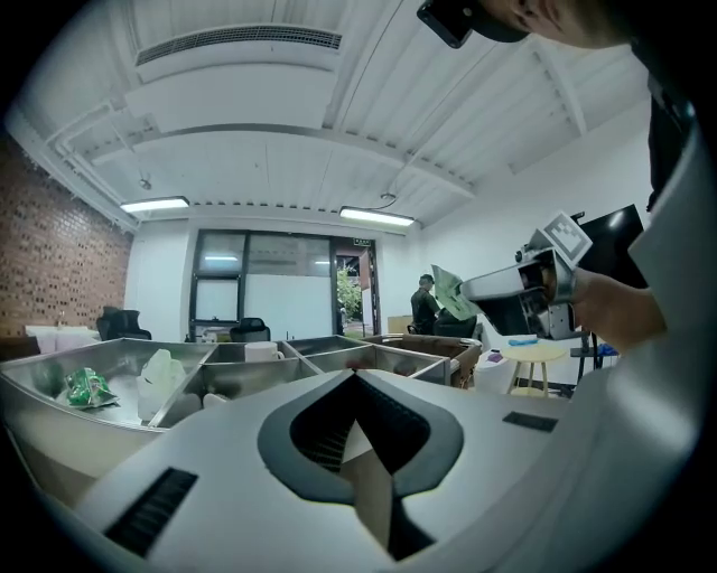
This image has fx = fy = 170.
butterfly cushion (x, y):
butterfly cushion not found
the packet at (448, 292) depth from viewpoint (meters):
0.21
